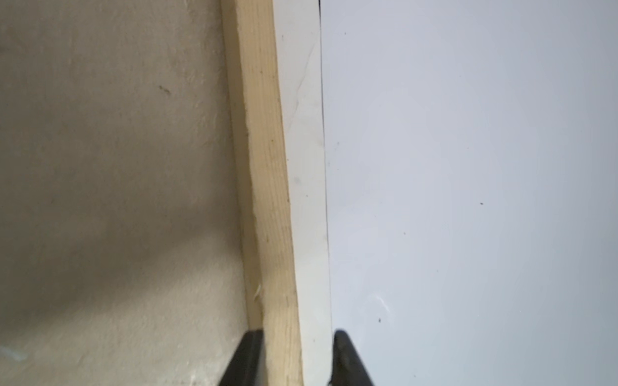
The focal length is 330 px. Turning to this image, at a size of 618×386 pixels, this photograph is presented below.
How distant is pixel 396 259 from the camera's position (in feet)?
0.564

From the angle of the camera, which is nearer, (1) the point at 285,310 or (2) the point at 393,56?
(1) the point at 285,310

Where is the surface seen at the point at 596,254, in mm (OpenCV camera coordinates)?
(210, 40, 256)

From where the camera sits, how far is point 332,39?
0.143 meters

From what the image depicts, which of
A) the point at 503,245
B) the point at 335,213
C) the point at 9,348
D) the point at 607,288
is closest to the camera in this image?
the point at 9,348

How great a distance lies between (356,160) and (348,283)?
0.053 metres

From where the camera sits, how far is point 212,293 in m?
0.132

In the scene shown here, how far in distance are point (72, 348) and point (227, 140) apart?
8.5 centimetres

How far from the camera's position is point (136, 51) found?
0.112 m

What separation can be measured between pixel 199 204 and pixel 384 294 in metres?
0.099

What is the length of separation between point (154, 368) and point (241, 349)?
0.194 feet

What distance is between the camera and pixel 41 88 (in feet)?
0.333

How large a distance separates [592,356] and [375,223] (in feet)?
0.716

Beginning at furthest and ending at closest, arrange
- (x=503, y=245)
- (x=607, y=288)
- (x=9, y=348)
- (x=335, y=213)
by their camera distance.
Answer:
1. (x=607, y=288)
2. (x=503, y=245)
3. (x=335, y=213)
4. (x=9, y=348)

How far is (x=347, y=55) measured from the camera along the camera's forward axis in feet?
0.487

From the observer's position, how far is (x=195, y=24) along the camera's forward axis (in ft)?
0.395

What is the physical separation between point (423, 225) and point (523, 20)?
141mm

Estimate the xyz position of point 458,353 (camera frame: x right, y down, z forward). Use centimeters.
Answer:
(8.3, 8.2, 19.6)

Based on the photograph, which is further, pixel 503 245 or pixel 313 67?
pixel 503 245

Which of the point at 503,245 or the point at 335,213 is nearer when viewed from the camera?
the point at 335,213

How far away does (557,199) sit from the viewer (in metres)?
0.232

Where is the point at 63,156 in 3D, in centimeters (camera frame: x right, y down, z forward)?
(-8.1, -1.2, 10.6)

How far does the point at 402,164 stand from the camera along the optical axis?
0.169m
